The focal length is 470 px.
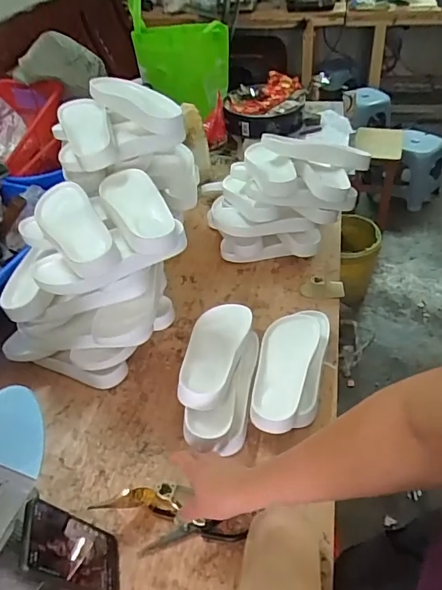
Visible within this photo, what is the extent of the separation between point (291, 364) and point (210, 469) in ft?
0.866

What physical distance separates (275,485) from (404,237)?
2.036 m

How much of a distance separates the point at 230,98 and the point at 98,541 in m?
1.328

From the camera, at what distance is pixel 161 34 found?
4.619 feet

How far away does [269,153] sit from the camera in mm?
1002

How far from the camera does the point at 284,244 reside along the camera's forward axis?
1.040 meters

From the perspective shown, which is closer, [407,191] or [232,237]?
[232,237]

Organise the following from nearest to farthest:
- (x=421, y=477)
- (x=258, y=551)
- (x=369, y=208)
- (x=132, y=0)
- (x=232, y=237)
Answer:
(x=421, y=477) → (x=258, y=551) → (x=232, y=237) → (x=132, y=0) → (x=369, y=208)

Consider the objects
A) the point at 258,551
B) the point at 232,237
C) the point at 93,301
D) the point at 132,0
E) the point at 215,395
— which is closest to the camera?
the point at 258,551

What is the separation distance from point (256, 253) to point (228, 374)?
40.5 cm

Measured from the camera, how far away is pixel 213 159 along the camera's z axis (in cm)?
141.3

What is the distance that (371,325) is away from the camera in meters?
1.846

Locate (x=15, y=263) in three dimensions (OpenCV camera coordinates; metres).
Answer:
(-0.368, -0.057, 0.840)

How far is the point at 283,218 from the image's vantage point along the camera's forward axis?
0.983m

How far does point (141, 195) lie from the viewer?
0.801 meters

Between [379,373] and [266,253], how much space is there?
86.6 centimetres

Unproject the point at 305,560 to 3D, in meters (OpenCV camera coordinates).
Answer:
(0.108, 0.336, 0.590)

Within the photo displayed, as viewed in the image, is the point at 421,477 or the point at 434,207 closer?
the point at 421,477

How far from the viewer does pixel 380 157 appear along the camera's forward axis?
86.59 inches

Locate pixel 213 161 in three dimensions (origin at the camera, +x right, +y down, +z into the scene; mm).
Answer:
(-21, -405, 1416)

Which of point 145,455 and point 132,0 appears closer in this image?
point 145,455

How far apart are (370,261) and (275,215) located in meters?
0.941

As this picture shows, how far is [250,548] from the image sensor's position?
0.589 metres
